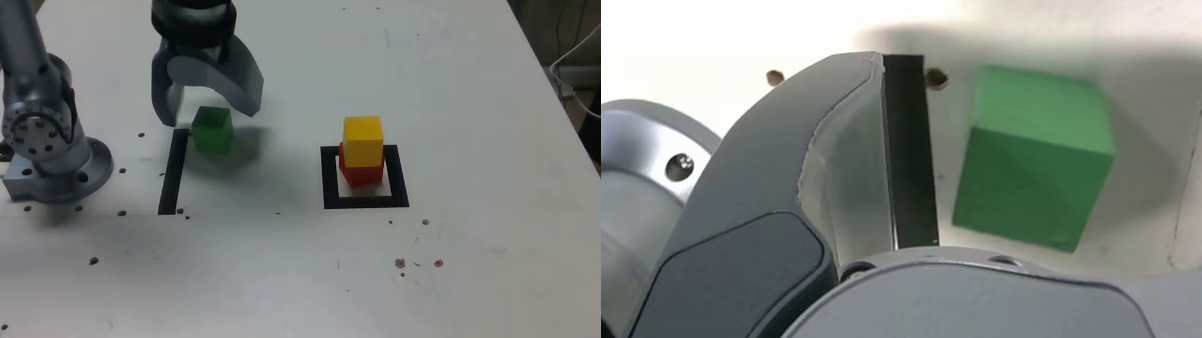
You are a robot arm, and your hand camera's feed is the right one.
Query: Could you tell me the width of the green cube @ column 1035, row 158? Tell me briefly.
Result: About 3.9 centimetres across.
Query: Measure the green cube @ column 1035, row 158 for me, longest side. Tell me briefly.
Result: Maybe 5.5 centimetres.
Query: How far away from the viewer does the green cube @ column 1035, row 158 sit? Tell me briefly.
Result: Maybe 13.6 centimetres.
